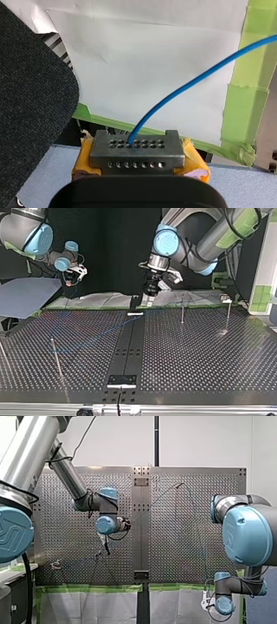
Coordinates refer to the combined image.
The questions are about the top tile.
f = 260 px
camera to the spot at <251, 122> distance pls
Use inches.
13.2 inches

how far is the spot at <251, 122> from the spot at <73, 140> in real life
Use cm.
64.8 centimetres

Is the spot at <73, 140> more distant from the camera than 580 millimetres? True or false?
true

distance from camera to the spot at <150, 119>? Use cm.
42.6 centimetres

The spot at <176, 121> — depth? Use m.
0.399 metres

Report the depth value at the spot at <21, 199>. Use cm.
64.9 centimetres

